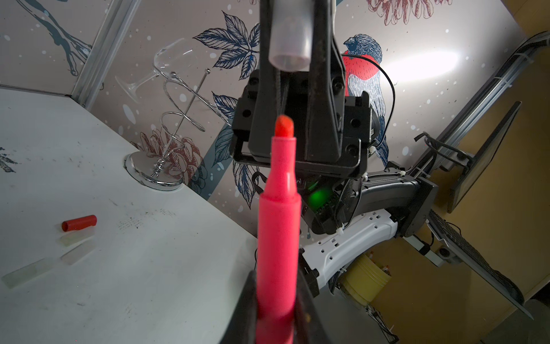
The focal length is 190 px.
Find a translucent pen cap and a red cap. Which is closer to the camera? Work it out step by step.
Translucent pen cap: at (290, 39), depth ≈ 6.8 cm
Red cap: at (79, 223), depth ≈ 30.6 cm
Compare the depths: 6.8 < 30.6
Closer: translucent pen cap
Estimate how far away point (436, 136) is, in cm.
60.6
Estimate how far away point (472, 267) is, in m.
0.487
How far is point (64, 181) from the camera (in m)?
0.359
